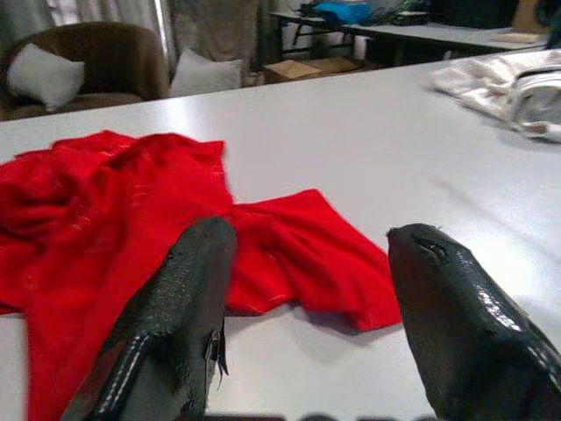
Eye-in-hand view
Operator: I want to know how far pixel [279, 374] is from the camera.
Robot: About 18.7cm from the camera.
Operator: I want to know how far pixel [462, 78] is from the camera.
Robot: About 59.9cm from the camera.
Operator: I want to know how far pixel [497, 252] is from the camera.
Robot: About 26.6cm from the camera.
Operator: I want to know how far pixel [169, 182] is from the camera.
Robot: About 24.8cm from the camera.
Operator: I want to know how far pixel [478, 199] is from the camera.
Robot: About 32.6cm from the camera.
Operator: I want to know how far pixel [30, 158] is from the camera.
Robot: About 32.2cm from the camera.
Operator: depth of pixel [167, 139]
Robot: Depth: 32.8cm.
